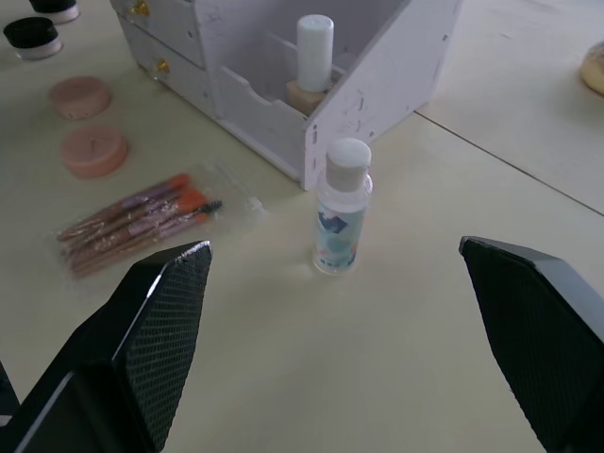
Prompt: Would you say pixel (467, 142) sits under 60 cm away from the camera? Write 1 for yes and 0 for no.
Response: 1

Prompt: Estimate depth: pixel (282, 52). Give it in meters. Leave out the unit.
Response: 0.332

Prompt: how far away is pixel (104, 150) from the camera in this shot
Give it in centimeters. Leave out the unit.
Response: 33.8

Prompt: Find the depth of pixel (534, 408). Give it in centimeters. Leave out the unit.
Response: 7.0

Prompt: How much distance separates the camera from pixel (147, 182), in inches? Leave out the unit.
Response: 13.2

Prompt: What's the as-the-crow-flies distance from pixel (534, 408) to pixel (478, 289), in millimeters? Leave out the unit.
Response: 31

